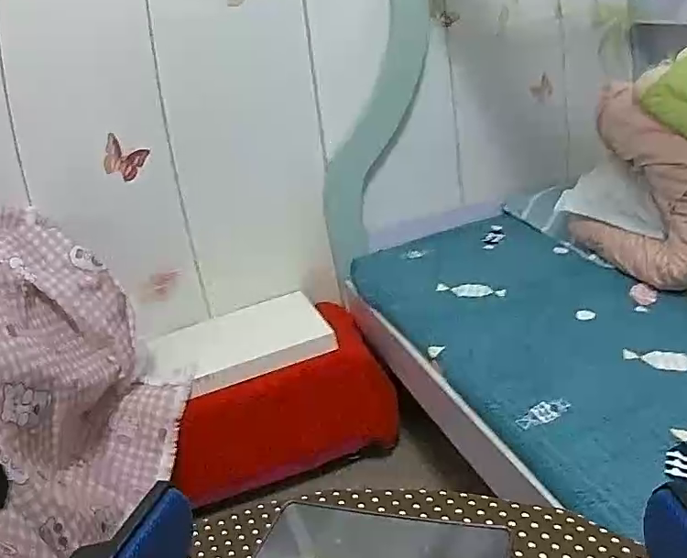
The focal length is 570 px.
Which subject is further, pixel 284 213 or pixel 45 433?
pixel 284 213

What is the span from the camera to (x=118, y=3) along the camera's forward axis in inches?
47.93

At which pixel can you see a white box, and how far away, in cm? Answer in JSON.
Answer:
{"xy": [253, 342], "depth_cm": 137.6}

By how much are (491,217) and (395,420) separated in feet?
2.324

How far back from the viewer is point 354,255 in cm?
161.1

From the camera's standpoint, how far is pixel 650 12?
156.1 cm

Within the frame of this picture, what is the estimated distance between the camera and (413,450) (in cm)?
145.6

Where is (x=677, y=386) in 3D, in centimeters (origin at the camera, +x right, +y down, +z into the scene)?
(57.9, 18.0, 85.1)

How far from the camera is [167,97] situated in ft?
4.394

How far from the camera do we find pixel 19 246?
107.5 cm

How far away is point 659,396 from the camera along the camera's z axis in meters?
0.842

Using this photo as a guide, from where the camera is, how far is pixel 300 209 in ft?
5.059

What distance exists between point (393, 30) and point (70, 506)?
134.7cm

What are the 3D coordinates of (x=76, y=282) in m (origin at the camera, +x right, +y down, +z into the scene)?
(-0.572, -0.002, 1.114)

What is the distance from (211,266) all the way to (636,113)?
1.156 meters

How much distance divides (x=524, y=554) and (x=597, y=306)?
3.069 feet

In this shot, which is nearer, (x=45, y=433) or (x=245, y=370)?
(x=45, y=433)

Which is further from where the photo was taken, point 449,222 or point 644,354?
point 449,222
